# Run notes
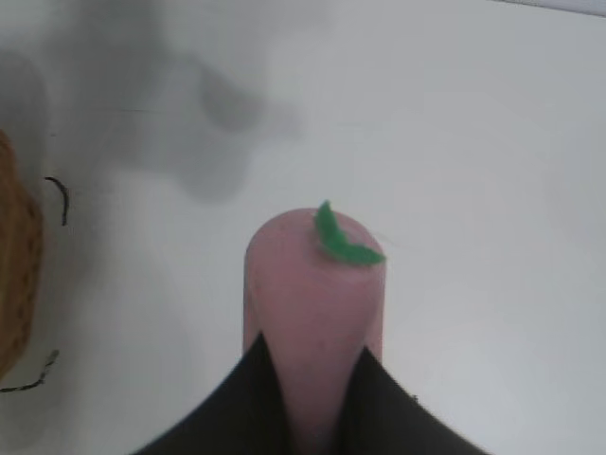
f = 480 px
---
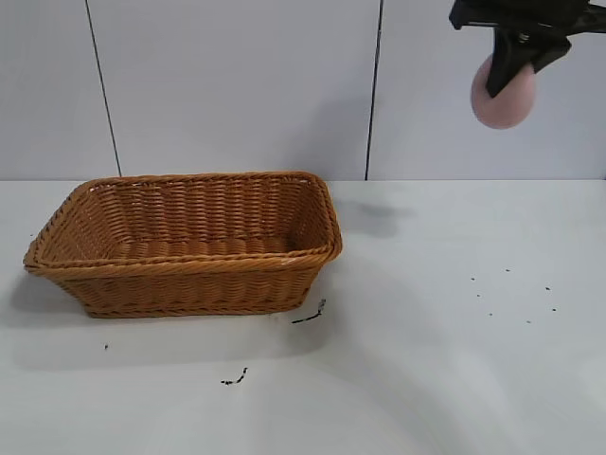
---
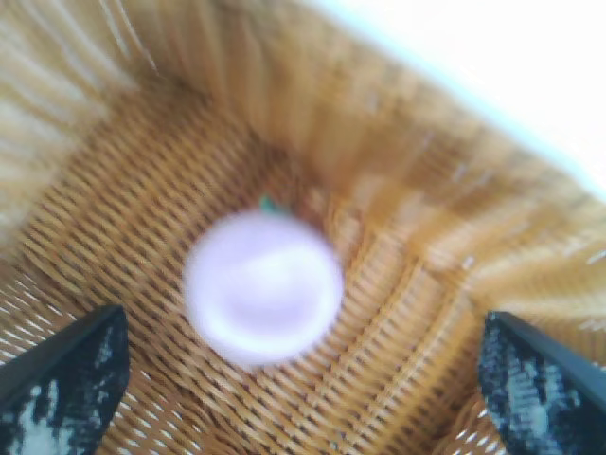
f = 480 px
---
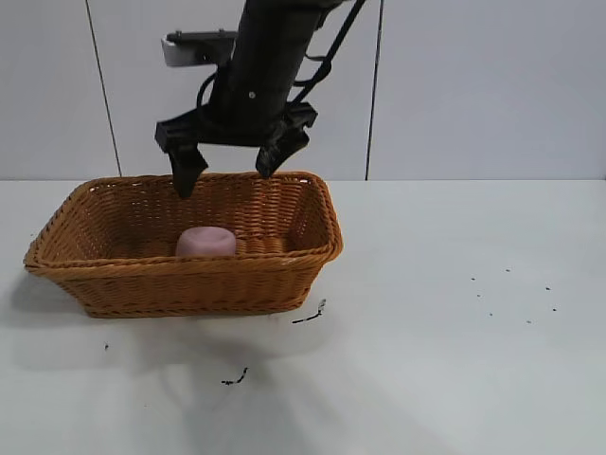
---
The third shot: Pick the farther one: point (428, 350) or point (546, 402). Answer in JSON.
{"estimate": "point (428, 350)"}

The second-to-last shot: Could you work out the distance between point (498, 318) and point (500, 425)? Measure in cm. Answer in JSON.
{"estimate_cm": 2.4}

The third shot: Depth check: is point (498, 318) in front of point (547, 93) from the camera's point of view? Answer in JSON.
{"estimate": true}

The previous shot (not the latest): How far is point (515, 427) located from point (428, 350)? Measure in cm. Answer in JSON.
{"estimate_cm": 17.8}

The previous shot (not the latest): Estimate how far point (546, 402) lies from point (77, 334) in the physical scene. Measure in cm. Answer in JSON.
{"estimate_cm": 9.4}

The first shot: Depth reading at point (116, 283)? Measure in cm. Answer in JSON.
{"estimate_cm": 33.8}

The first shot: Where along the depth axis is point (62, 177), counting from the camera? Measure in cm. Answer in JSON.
{"estimate_cm": 34.6}

